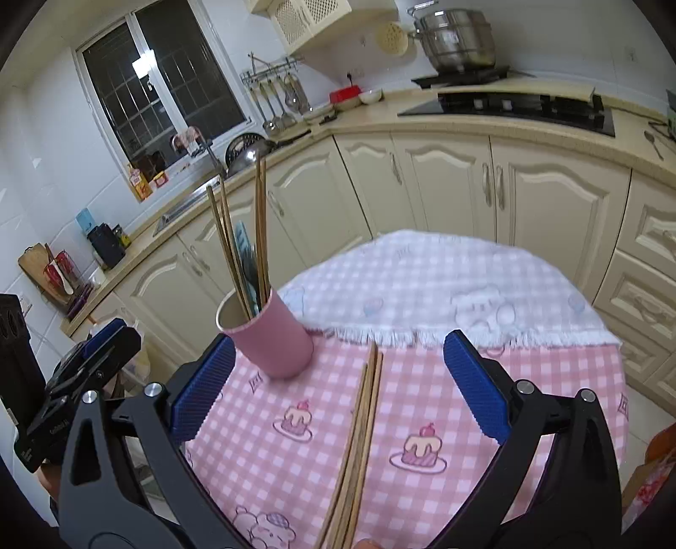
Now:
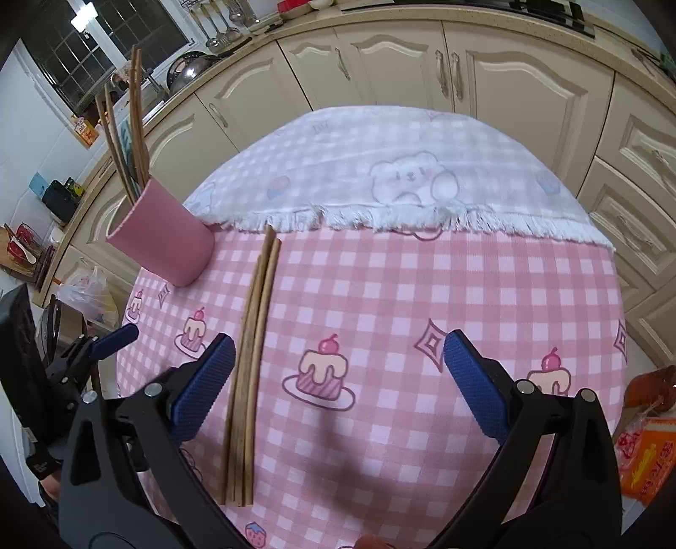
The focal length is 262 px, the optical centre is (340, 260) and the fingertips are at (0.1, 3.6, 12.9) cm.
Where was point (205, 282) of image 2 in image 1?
[309, 379]
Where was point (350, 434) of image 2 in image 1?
[442, 488]
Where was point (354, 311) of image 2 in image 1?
[446, 407]
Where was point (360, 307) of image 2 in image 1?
[450, 404]
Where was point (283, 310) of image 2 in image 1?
[389, 407]
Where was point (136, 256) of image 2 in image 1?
[248, 352]
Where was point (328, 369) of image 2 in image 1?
[427, 447]
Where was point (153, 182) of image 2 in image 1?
[273, 294]
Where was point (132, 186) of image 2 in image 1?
[244, 288]
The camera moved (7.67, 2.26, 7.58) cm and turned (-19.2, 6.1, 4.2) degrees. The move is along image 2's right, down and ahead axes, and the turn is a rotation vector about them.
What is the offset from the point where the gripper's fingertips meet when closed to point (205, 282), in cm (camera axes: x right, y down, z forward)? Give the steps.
In image 1: (309, 379)
Lens distortion: too large to triangulate
Estimated depth ≈ 25.0 cm
Right of the camera ≈ -14.2 cm
Down from the camera ≈ 2.4 cm
From the fingertips = (right, down, depth) - fingertips = (-14.2, 2.4, 25.0) - (0.1, 3.6, 12.9) = (-14.3, -1.2, 12.1) cm
Between the fingers? no
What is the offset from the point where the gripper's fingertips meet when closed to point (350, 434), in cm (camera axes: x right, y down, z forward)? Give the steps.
In image 1: (442, 488)
Lens distortion: too large to triangulate
Estimated depth ≈ 14.0 cm
Right of the camera ≈ 0.6 cm
Down from the camera ≈ 11.1 cm
From the fingertips = (right, down, depth) - fingertips = (0.6, 11.1, 14.0) - (0.1, 3.6, 12.9) = (0.5, 7.5, 1.1) cm
Between the fingers? no
